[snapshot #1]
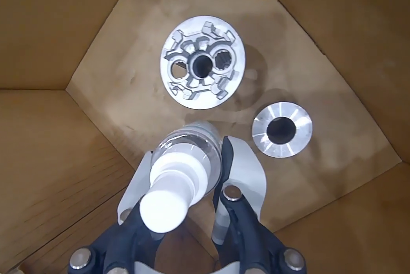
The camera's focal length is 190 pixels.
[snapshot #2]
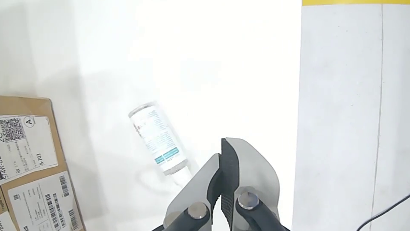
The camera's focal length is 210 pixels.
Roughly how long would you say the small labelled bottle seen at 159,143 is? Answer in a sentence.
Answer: Based on the photo, the length of the small labelled bottle seen at 159,143 is estimated at 11.1 centimeters.
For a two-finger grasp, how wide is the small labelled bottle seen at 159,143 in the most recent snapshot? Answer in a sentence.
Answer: The physical width of the small labelled bottle seen at 159,143 in the most recent snapshot comes out to 4.7 centimeters.
